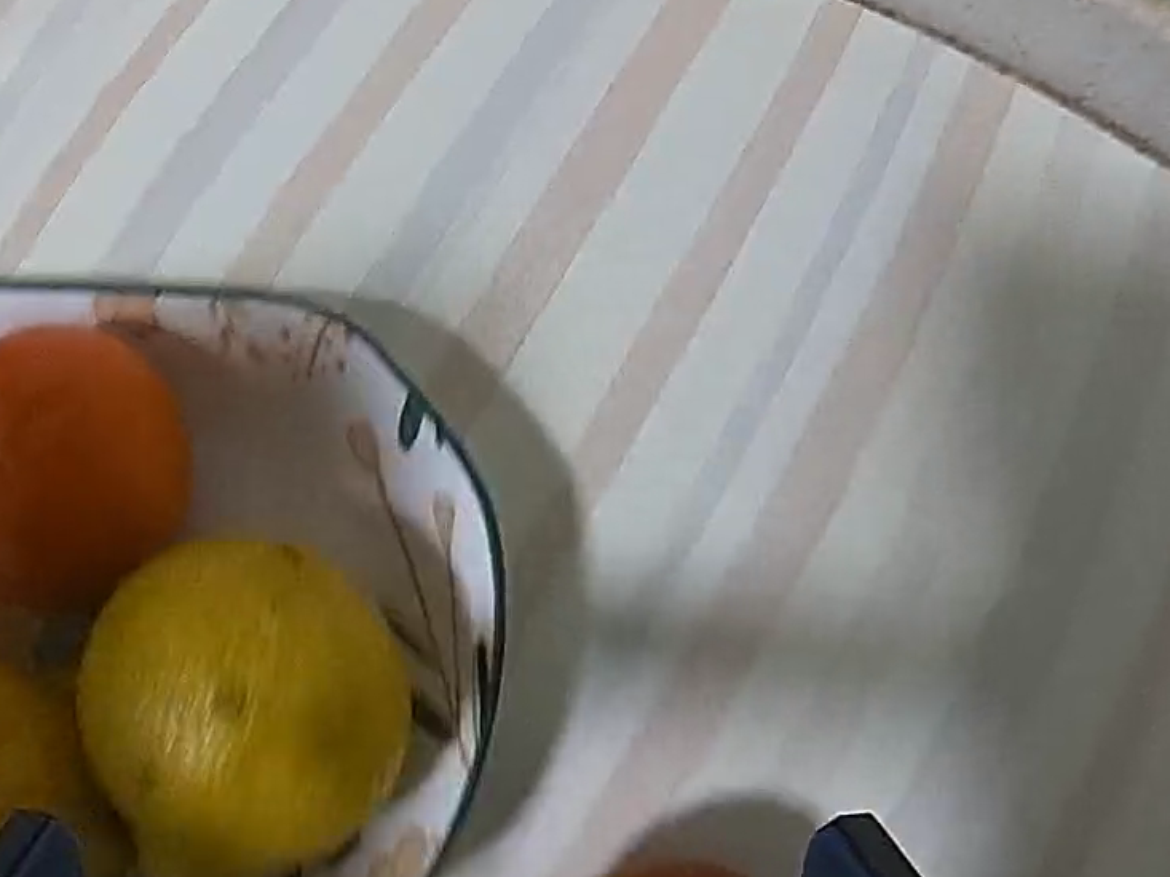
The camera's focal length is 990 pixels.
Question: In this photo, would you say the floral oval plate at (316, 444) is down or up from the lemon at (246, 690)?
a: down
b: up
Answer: b

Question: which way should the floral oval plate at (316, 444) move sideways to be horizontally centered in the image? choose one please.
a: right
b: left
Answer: a

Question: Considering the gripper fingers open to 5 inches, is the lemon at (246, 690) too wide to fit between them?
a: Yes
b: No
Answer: b

